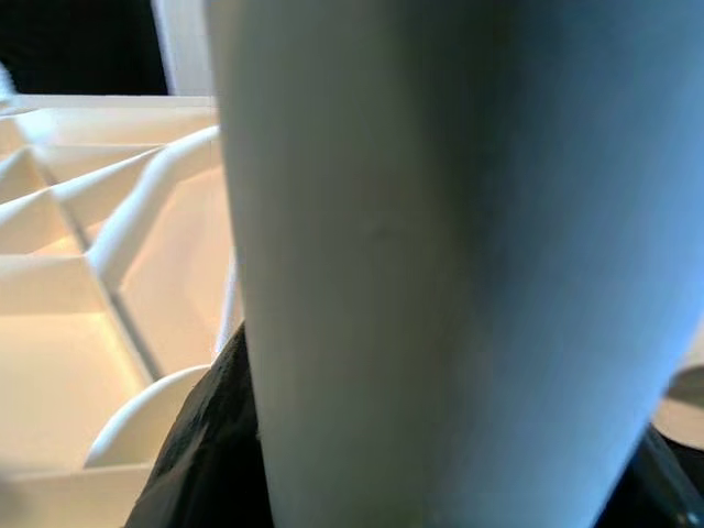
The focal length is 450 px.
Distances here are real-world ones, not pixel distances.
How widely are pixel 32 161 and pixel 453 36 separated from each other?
1.228 feet

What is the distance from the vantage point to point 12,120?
372 millimetres

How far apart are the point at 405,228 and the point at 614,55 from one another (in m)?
0.02

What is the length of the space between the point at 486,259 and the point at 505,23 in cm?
2.2

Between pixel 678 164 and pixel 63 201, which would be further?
pixel 63 201

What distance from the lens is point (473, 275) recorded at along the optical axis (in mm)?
46

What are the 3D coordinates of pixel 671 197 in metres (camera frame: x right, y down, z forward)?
(0.032, -0.006, 0.044)

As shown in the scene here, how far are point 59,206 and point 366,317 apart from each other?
266 millimetres

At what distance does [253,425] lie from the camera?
0.06 meters

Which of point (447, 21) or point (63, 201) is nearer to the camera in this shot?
point (447, 21)

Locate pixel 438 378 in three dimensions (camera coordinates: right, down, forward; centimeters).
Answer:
(1.0, 1.4, 5.1)

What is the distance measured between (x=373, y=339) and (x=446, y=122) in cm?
2.5

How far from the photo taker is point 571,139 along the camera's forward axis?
0.04 meters

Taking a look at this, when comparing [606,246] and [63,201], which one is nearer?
[606,246]

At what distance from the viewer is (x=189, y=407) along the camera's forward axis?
6.5cm

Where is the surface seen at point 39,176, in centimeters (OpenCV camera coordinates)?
(-21.3, -5.7, 29.8)

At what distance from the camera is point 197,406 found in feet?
0.21

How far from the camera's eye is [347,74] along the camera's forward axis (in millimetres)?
41

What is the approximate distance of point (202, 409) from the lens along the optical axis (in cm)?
6.3

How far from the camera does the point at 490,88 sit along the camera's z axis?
40 millimetres
